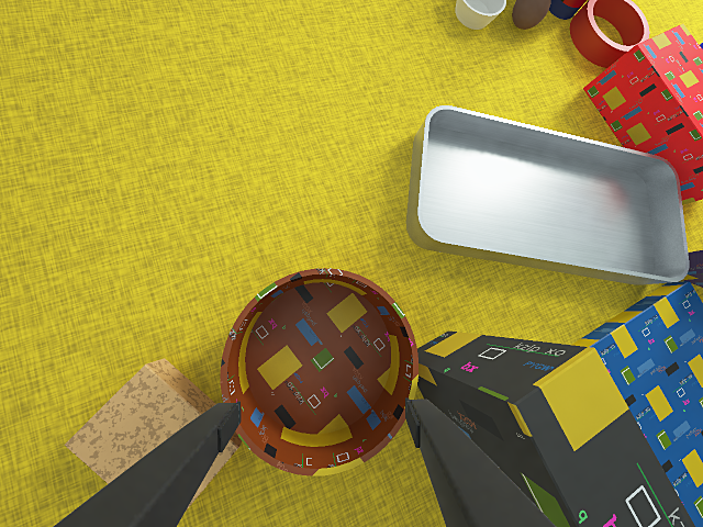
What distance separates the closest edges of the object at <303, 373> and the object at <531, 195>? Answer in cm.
Approx. 7.2 cm
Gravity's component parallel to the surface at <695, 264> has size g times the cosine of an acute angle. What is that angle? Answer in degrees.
Approx. 0 degrees
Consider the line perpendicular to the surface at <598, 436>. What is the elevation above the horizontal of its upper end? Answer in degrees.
Approx. 90 degrees
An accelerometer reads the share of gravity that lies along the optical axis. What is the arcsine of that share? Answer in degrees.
Approx. 76 degrees
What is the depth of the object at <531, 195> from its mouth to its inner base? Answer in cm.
Approx. 2.7 cm
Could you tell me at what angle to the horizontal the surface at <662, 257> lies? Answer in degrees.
Approx. 90 degrees
